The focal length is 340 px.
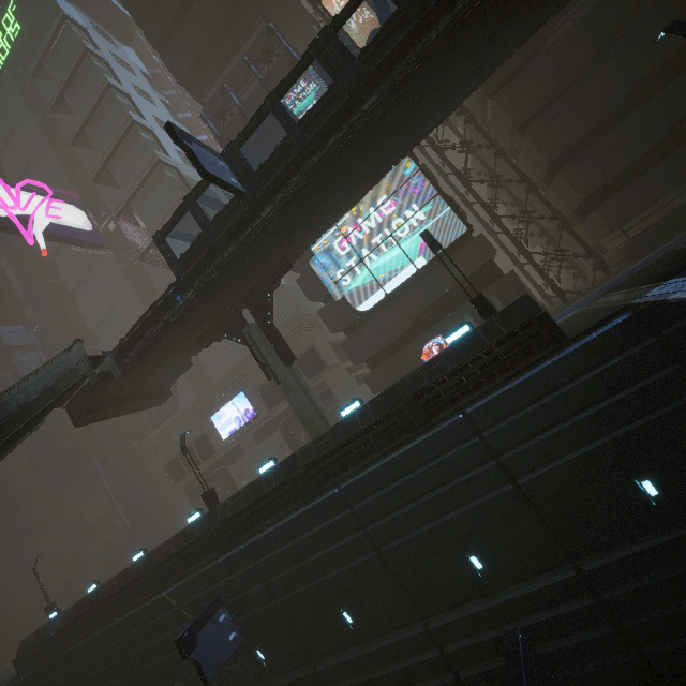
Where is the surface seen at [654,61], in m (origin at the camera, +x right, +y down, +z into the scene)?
(16.44, -14.86, 18.11)

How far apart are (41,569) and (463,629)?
6328cm

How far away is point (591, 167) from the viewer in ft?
62.7

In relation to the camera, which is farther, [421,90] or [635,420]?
[421,90]

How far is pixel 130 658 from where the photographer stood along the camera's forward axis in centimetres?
1950

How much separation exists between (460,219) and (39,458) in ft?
176

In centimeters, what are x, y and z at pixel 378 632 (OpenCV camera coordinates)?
(147, 1183, 1400)

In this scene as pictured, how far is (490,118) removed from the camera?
78.7 ft

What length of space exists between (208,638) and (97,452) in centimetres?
3792

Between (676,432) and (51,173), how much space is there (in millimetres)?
61856

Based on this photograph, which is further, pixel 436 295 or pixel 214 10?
pixel 214 10

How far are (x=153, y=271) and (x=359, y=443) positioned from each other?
34078mm

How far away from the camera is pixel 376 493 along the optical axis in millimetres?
13547

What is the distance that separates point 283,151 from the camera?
14844mm

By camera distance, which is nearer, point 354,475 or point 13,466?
point 354,475

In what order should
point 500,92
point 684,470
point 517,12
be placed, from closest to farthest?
point 684,470
point 517,12
point 500,92

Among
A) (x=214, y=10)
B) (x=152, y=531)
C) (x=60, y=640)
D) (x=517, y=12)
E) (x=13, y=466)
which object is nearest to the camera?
(x=517, y=12)

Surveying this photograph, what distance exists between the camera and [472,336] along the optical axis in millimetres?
12820

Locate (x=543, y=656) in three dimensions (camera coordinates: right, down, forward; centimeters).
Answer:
(679, 1059, 1159)

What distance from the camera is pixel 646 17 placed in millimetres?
18906

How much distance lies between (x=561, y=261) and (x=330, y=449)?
17.4 meters

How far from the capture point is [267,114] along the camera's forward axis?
1509 centimetres

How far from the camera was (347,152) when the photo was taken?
14.6m
